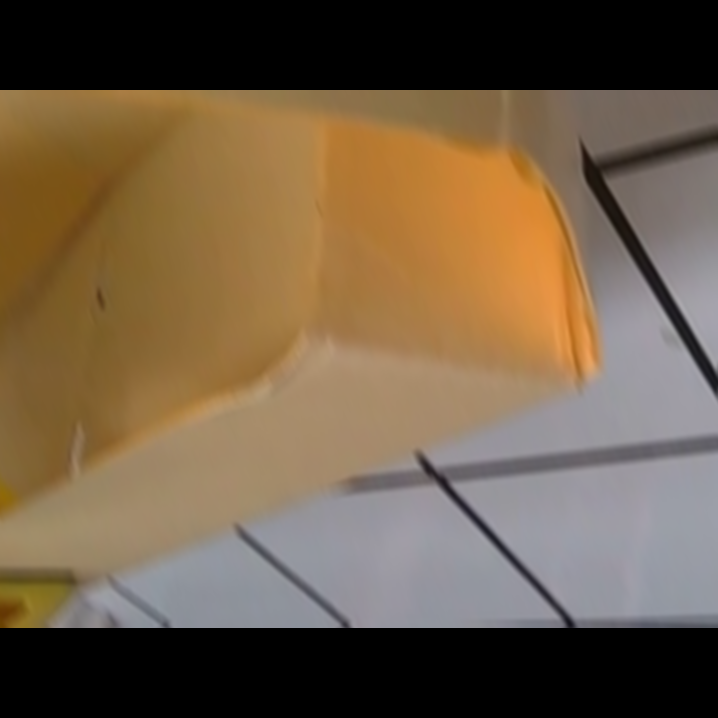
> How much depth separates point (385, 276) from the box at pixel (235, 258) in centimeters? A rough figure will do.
10
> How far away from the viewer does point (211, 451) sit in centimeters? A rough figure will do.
13
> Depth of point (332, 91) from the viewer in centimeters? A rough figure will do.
8
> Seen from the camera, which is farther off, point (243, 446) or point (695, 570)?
point (695, 570)
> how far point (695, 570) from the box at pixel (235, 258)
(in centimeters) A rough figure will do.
20
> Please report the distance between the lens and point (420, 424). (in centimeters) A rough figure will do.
13
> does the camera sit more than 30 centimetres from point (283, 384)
No
